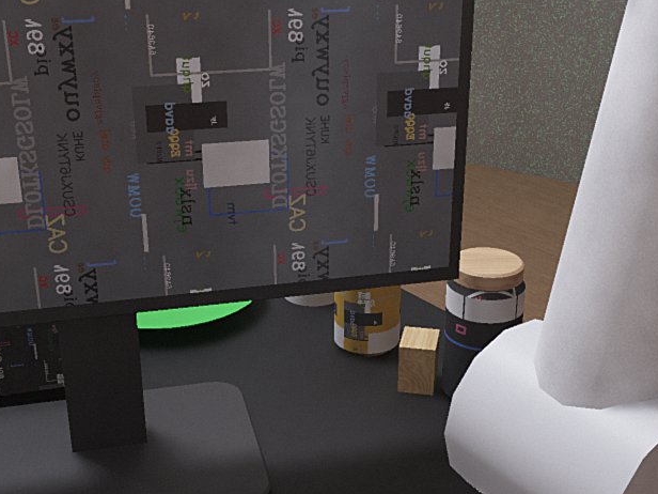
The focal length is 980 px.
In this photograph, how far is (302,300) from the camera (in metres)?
0.980

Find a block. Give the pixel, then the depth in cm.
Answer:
[418, 360], 81.5 cm

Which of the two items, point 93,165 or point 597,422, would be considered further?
point 93,165

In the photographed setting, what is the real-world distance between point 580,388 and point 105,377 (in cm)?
40.3

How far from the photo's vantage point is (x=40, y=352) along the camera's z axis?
818 millimetres

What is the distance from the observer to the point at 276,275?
2.312ft

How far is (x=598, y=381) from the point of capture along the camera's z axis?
1.346ft

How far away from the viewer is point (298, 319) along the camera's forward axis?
95.4 cm

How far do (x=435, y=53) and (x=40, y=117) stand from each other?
0.868 feet

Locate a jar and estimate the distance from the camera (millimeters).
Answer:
(480, 308), 765 millimeters

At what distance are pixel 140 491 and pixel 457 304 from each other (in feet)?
0.915

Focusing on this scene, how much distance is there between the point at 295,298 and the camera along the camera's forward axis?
0.983m

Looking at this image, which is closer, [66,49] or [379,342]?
[66,49]

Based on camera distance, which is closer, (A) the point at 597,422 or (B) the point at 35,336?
(A) the point at 597,422

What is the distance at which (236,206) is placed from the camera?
2.224ft

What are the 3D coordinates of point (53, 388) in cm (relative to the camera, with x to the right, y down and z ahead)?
(-23.3, 12.0, 83.4)

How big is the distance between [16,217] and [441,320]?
1.473 ft

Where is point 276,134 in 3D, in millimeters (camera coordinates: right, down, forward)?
(-36, -76, 665)

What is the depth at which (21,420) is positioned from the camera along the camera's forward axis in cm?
77.0
